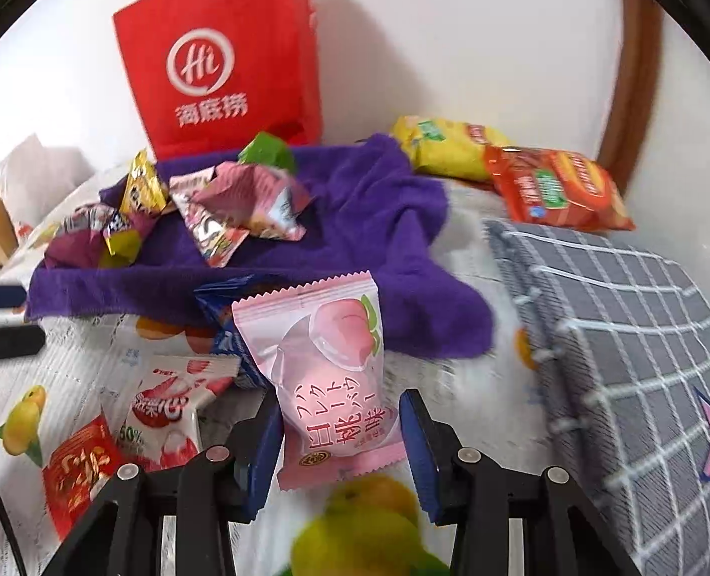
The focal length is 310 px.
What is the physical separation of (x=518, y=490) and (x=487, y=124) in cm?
48.3

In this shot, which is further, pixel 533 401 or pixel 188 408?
pixel 533 401

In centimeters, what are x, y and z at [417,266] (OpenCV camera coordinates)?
(3.3, -1.2, 16.0)

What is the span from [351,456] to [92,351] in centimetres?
19.3

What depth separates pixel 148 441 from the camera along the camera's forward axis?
10.7 cm

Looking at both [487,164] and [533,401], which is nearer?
[533,401]

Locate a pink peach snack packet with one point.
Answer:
(332, 376)

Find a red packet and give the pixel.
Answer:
(81, 471)

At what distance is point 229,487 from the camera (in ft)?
0.197

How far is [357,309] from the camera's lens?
0.352 feet

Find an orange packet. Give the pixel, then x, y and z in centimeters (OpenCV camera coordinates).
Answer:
[558,186], at (20.4, -10.7, 24.9)

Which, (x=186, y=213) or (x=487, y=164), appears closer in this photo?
(x=186, y=213)

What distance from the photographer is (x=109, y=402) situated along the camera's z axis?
0.130 meters

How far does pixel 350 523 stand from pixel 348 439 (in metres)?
0.045

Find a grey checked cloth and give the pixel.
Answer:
(638,336)

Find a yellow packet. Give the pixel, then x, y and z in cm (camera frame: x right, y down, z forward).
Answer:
(447, 146), at (10.4, -16.1, 30.9)

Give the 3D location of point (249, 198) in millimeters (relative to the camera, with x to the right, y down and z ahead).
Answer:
(-74, -65, 203)

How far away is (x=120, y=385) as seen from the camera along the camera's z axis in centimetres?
13.9

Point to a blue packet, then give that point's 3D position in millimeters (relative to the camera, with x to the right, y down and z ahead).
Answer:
(227,336), at (-63, 23, 140)

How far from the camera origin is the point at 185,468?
0.197ft

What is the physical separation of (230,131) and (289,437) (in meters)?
0.352

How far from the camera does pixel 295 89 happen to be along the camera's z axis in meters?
0.282

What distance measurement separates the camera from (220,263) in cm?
20.1
